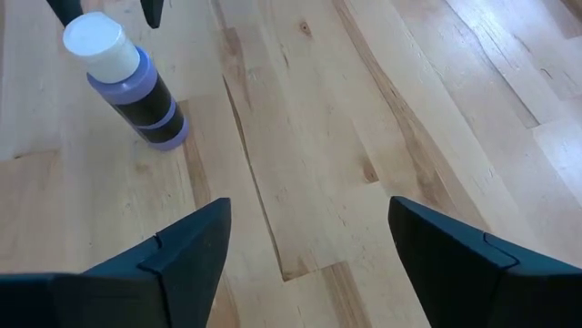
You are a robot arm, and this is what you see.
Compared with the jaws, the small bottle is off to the left.
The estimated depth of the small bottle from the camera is 0.152 m.
